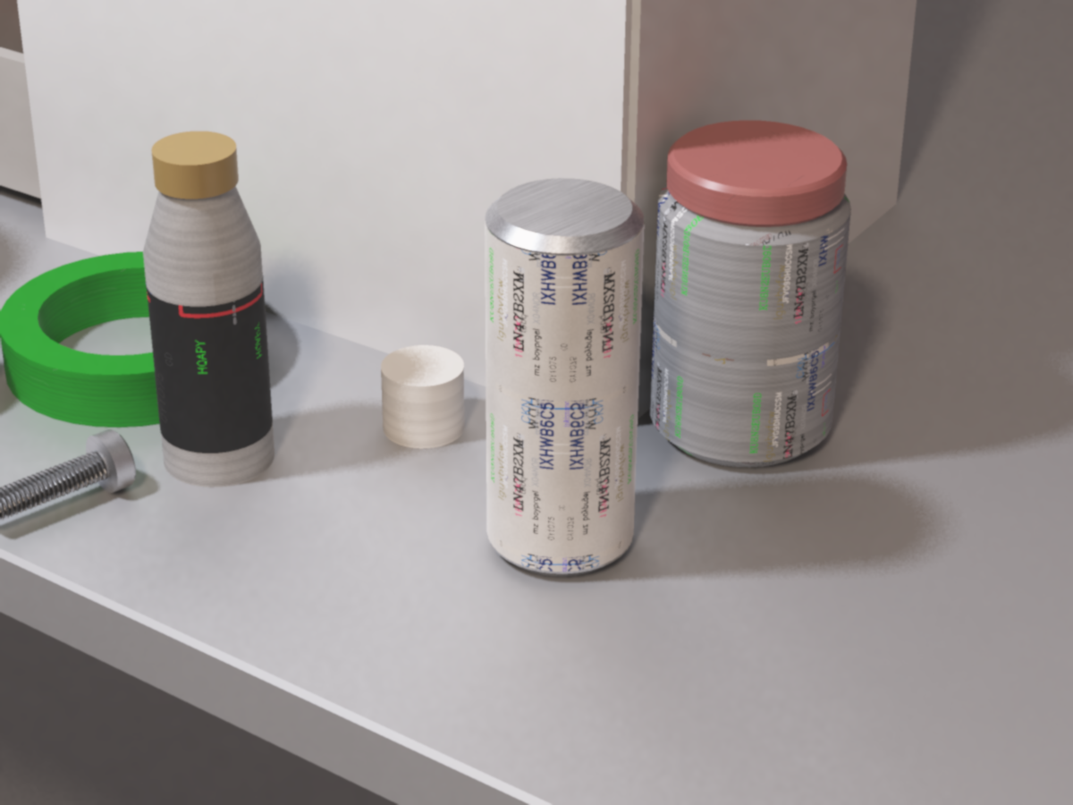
### Tell me which of the cylinder located at x=423, y=396 and the can located at x=562, y=373 is more distant from the lens. Reply in plain English.
It would be the cylinder.

### distance camera the bolt located at x=73, y=475
(Unit: m) Reply in plain English.
It's roughly 0.797 meters from the lens.

### Estimate the camera's range to the jar located at x=748, y=292. (Unit: m) Reply in plain English.
It's 0.785 meters away.

### What's the camera depth reading for pixel x=546, y=317? (Unit: m) Reply in plain English.
0.710 meters, roughly.

### Where along the depth axis is pixel x=547, y=463, counting from the camera? (Unit: m) Reply in plain English.
Depth: 0.739 meters.

### From where the camera is, is pixel x=988, y=548 the more distant one compared to pixel x=896, y=150? Reply YES or NO.
NO

### Identify whichever of pixel x=556, y=292 and pixel x=37, y=436 lies farther from the camera. Reply in plain English.
Pixel x=37, y=436, it's more distant.

### Please tell me the depth of pixel x=650, y=209 as seen from the camera. (Unit: m) Reply in plain English.
The camera is 0.818 meters from pixel x=650, y=209.

